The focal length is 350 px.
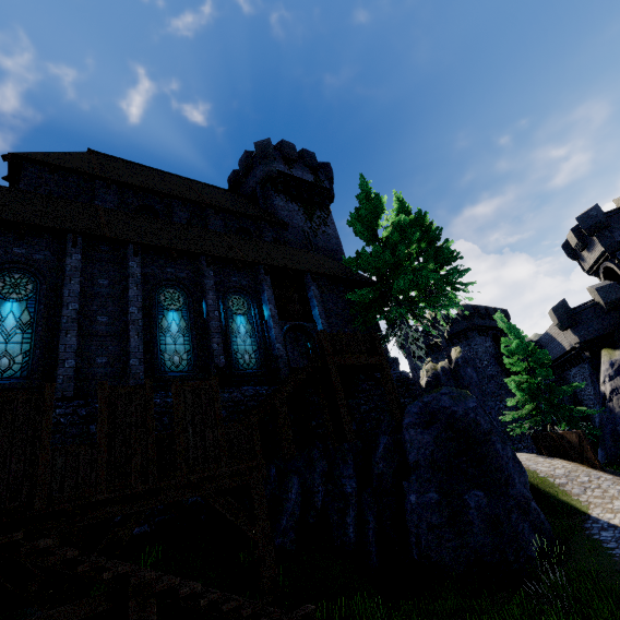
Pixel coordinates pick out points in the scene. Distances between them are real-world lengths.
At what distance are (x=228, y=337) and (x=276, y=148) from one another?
19401 millimetres

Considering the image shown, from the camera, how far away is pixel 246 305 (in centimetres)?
1611

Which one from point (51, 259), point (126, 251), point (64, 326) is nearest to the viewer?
point (64, 326)

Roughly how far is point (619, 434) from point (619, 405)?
2.33 meters

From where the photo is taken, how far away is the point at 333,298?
1999 cm

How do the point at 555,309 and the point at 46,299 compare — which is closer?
the point at 46,299

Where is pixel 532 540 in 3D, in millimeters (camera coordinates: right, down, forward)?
(7592, 7868, 12718)

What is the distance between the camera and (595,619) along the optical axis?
8.97 meters

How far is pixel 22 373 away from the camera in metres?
10.0

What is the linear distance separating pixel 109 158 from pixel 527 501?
92.0 feet

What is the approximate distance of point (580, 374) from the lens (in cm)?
3235

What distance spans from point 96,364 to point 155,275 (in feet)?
13.7

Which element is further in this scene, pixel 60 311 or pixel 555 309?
pixel 555 309

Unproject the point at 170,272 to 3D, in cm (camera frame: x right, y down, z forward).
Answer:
(-586, -162, 1438)

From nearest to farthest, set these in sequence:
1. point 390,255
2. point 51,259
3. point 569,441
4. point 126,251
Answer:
point 51,259 → point 126,251 → point 390,255 → point 569,441

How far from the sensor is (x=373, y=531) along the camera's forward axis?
1306cm

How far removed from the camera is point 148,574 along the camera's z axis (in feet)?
17.3

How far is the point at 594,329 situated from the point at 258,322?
26.3m

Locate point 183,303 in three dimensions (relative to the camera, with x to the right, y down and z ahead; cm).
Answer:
(-521, -29, 1420)

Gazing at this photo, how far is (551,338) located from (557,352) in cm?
131

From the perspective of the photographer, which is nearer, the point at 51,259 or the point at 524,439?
the point at 51,259

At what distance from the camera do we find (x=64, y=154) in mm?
18282

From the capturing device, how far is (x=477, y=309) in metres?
44.7
